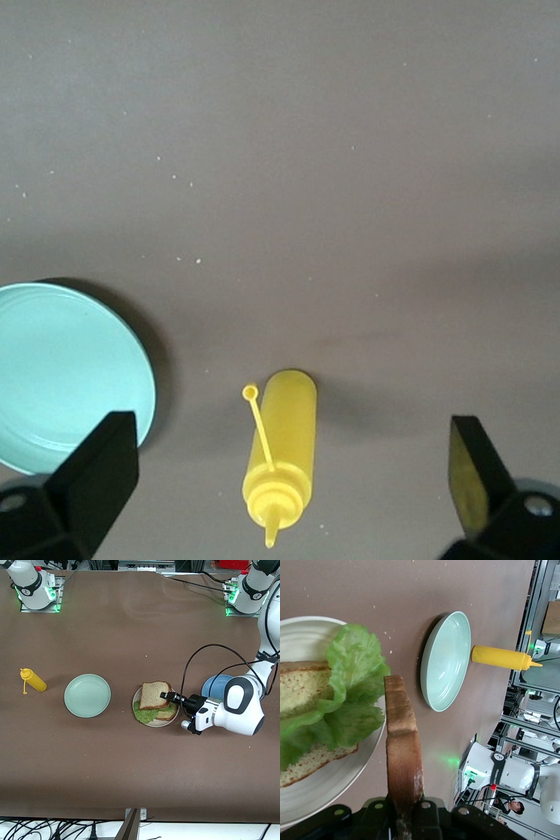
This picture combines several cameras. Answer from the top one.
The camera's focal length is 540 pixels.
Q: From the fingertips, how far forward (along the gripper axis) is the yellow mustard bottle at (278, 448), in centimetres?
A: 20.3 centimetres
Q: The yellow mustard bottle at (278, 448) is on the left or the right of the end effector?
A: left
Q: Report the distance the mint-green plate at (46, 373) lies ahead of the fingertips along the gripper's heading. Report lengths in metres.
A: 0.333 metres
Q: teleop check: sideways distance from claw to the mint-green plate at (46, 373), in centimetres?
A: 26.0 centimetres left
